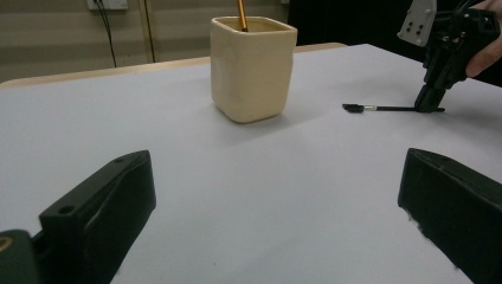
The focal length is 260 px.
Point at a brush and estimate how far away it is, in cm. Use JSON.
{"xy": [379, 108], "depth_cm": 38.0}
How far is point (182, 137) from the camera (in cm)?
28.8
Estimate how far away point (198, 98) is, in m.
0.369
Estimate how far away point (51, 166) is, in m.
0.239
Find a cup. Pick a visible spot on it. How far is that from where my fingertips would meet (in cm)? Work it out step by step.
Where the fingertips would meet: at (274, 156), depth ≈ 11.2 cm
Cup: at (253, 65), depth ≈ 27.2 cm
Ahead = object depth - fingertip depth = 27.2 - 11.2 = 16.0 cm
Right of the fingertips ≈ -0.7 cm
Down from the fingertips ≈ -8.7 cm
Straight-line distance = √(ahead² + right² + down²) = √(16.0² + (-0.7)² + (-8.7)²) = 18.2 cm
